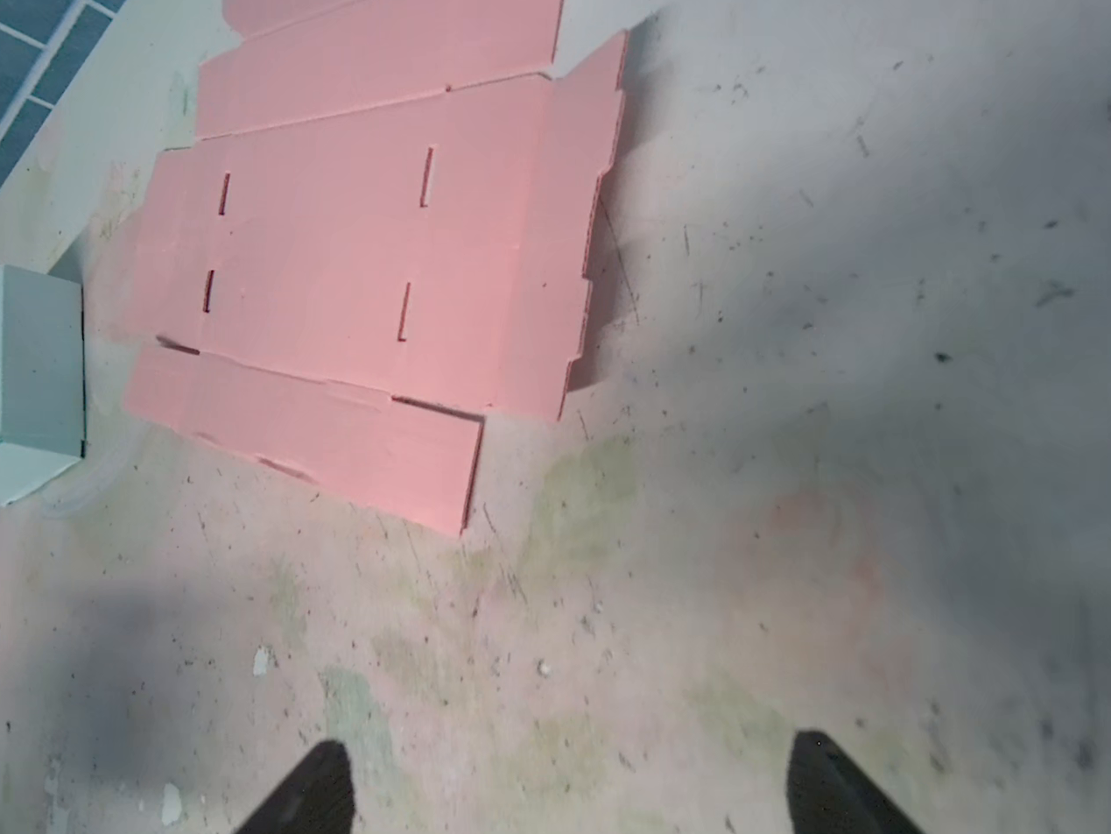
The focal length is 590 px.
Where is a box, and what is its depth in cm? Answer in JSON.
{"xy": [7, 401], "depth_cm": 34.2}
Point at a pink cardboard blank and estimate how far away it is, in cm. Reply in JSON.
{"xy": [468, 25], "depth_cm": 20.7}
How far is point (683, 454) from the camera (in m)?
0.151
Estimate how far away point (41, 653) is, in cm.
38.7
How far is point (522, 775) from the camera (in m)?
0.171
